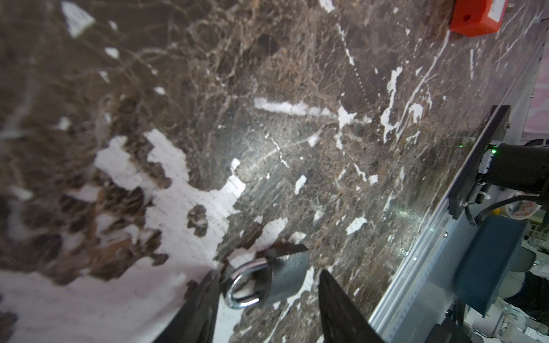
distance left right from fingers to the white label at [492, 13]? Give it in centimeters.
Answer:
right: 17.9
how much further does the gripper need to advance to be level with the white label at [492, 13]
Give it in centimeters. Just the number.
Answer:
12.3
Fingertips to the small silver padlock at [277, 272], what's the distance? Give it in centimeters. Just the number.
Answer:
1.1
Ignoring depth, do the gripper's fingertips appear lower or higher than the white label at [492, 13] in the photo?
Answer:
lower
